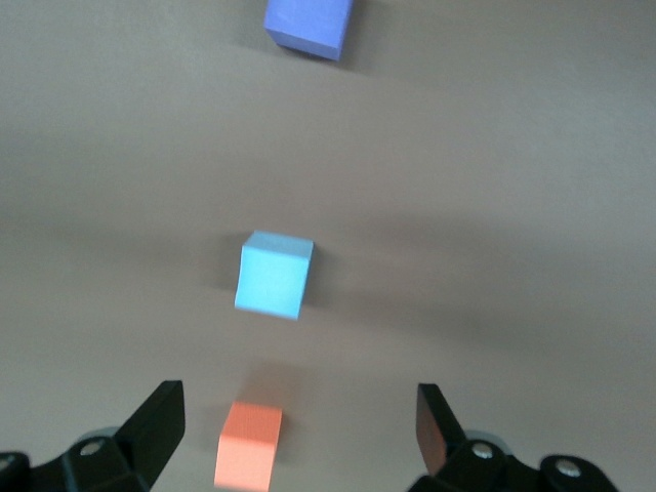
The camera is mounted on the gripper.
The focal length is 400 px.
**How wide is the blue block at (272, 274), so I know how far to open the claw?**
0.062 meters

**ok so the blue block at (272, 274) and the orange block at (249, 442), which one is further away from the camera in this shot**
The orange block

